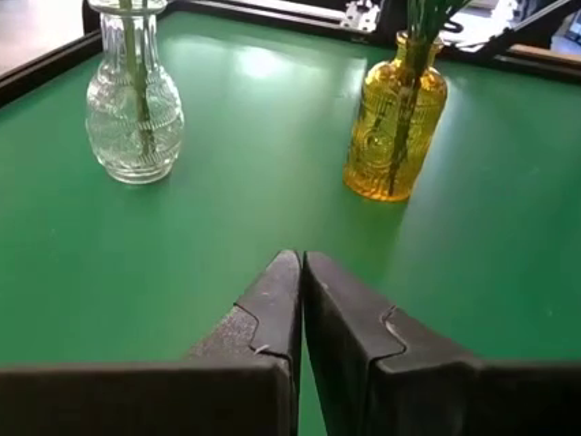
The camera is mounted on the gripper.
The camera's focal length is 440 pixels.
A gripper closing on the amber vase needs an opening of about 6 centimetres.
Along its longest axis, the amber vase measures 13 centimetres.
